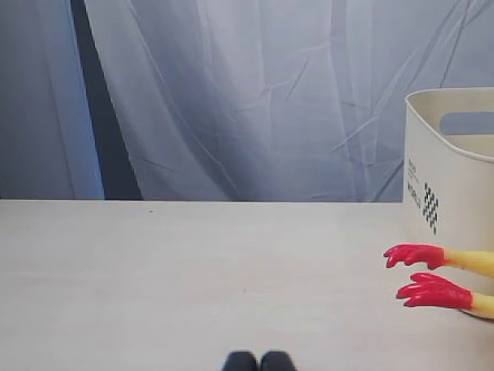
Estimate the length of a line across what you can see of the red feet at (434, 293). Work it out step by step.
Physical span ≈ 2.0 cm
Edges: (434, 305), (435, 275)
Span in the image = √((435 − 434)² + (305 − 275)²) = 30 px
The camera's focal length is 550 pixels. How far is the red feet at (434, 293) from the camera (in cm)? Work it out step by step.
Depth = focal length × physical span / span in the image = 550 × 2.0 / 30 = 36.7 cm
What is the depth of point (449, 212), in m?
0.450
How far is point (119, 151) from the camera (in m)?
1.004
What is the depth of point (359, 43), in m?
0.753
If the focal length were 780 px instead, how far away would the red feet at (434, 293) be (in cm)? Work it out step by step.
Depth = focal length × physical span / span in the image = 780 × 2.0 / 30 = 52.0 cm
